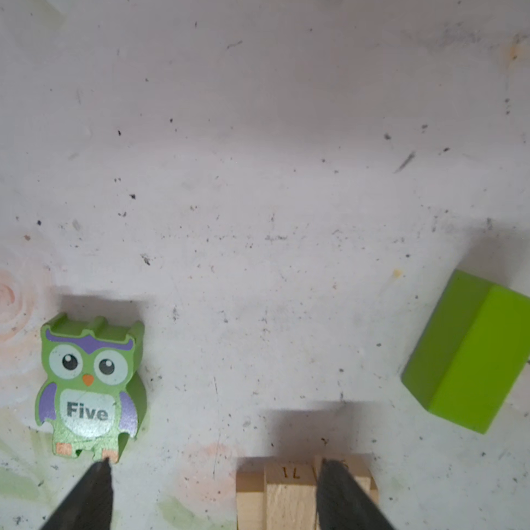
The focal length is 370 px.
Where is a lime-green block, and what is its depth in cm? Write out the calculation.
Pixel: (485, 326)
Edge pixels: (441, 416), (505, 287)
Span in pixels = sqrt((505 - 441)^2 + (416 - 287)^2) = 144 px
Physical span ≈ 5.9 cm
Depth = focal length * physical span / span in pixels = 370 * 5.9 / 144 = 15.2 cm
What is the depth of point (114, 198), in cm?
18.6
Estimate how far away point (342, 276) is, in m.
0.186
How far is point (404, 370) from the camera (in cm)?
19.2
